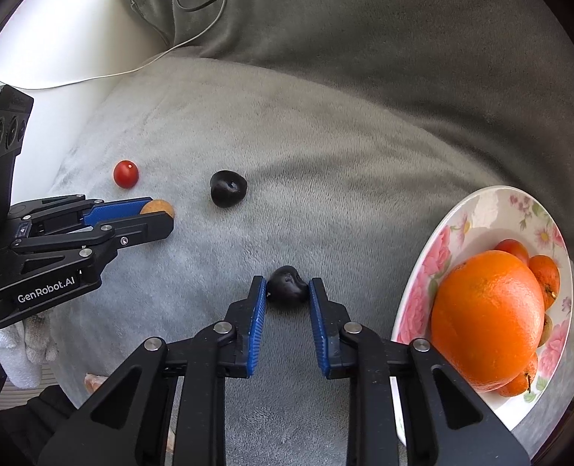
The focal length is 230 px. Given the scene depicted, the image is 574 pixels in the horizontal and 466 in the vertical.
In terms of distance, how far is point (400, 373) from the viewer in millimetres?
63

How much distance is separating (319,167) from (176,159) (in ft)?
0.378

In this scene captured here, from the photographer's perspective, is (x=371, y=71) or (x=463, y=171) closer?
(x=463, y=171)

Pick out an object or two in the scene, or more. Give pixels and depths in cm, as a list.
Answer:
- dark cherry (287, 289): 11.4 cm

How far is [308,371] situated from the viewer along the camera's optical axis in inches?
4.58

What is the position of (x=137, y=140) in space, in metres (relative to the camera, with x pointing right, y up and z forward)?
(-0.151, 0.093, 0.183)

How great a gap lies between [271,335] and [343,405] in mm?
65

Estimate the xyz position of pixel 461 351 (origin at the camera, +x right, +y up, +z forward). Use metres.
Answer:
(0.074, -0.051, 0.067)

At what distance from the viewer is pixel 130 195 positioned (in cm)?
16.8

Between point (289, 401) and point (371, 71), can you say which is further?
point (371, 71)

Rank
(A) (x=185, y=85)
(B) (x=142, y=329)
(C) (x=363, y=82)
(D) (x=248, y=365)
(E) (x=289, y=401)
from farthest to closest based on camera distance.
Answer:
(A) (x=185, y=85) → (C) (x=363, y=82) → (B) (x=142, y=329) → (E) (x=289, y=401) → (D) (x=248, y=365)

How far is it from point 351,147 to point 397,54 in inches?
3.68

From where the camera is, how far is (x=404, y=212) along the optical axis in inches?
5.09

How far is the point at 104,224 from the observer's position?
9.9cm

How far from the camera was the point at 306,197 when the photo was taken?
0.466ft

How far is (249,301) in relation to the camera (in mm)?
98

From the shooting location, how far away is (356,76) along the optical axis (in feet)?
0.552

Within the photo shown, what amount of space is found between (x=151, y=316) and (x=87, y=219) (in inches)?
3.31
